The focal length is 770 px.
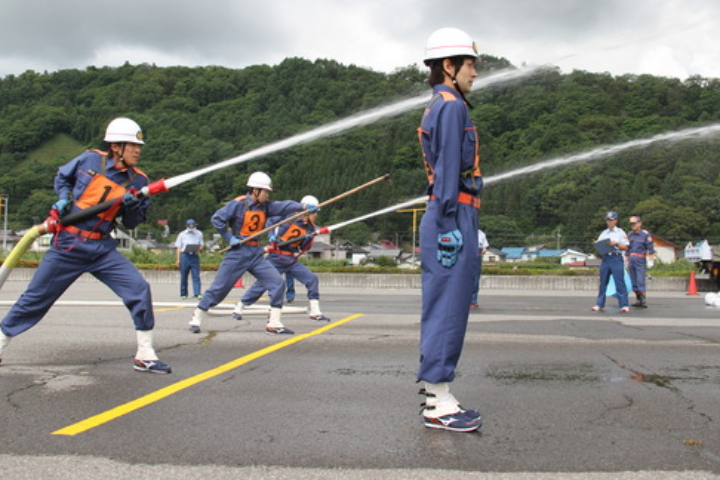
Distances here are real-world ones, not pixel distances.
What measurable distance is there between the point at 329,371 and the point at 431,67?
2621 mm

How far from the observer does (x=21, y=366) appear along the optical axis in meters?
6.14

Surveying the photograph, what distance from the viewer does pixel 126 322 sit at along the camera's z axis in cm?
1005

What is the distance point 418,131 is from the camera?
453 centimetres

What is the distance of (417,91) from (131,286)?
766 cm

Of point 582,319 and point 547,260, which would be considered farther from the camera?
point 547,260

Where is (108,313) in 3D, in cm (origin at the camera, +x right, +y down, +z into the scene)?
(-372, 108, 1140)

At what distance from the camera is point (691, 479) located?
319 cm

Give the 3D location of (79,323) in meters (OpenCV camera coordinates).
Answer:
(-3.57, 1.06, 9.78)

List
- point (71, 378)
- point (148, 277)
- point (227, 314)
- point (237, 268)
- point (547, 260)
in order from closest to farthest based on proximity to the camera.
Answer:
point (71, 378) < point (237, 268) < point (227, 314) < point (148, 277) < point (547, 260)

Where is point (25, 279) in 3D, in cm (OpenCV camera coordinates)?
(-1278, 150, 2932)

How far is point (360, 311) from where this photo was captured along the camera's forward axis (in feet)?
43.9

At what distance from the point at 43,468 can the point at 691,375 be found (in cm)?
481

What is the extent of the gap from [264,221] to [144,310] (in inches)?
155

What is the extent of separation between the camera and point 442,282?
4.28 m

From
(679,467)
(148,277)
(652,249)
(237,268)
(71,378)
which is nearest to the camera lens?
(679,467)

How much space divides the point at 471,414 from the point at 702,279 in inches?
1063

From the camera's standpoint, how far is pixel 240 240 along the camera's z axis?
950 cm

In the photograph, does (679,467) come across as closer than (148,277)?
Yes

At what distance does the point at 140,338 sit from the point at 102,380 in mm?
549

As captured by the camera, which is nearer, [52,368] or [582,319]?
[52,368]

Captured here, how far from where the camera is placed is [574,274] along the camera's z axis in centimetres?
2926

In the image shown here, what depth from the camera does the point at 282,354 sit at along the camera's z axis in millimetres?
7122
